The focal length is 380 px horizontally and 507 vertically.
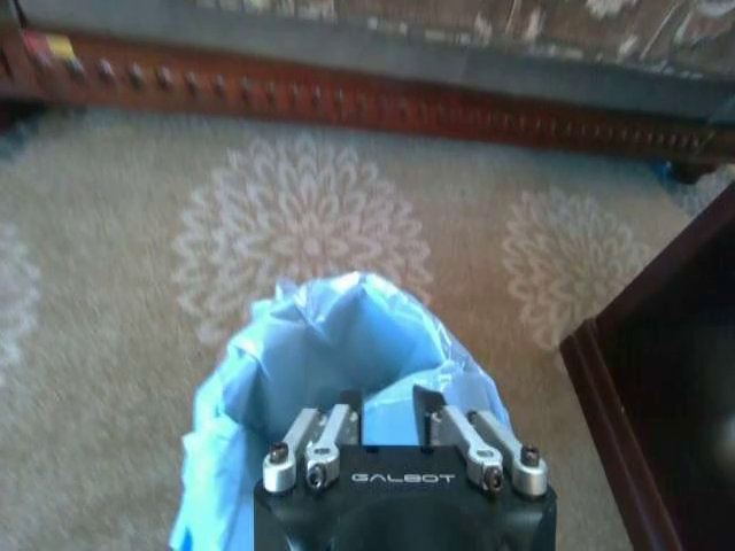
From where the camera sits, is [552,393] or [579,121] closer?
[552,393]

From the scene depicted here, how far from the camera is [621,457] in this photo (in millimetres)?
576

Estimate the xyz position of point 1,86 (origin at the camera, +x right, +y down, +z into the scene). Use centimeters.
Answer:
(-54.3, -21.1, 54.6)

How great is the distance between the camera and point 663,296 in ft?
1.750

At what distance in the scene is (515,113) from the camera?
2.511ft

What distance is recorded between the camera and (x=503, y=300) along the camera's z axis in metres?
0.719

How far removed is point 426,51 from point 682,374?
1.760 feet

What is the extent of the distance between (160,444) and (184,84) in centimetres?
41.2

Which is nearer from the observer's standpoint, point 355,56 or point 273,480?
point 273,480

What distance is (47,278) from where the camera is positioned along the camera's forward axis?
533mm

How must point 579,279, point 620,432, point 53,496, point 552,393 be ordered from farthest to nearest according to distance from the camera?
point 579,279, point 552,393, point 620,432, point 53,496

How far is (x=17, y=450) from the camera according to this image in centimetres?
43.5

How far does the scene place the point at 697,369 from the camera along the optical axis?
1.612 ft

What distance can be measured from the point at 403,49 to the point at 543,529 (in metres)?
0.637

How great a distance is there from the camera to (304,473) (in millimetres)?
128

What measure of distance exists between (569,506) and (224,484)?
536 mm

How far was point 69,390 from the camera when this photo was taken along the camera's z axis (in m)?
0.475

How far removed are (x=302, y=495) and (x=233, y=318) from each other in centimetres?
49.2

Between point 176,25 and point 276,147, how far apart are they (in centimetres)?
24.2

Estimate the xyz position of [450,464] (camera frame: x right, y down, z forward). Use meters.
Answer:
(0.028, 0.049, 0.133)

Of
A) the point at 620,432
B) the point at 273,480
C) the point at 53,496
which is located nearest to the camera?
the point at 273,480

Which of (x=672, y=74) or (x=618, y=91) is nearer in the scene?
(x=672, y=74)

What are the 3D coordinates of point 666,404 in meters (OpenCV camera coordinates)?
(0.416, 0.134, 0.527)
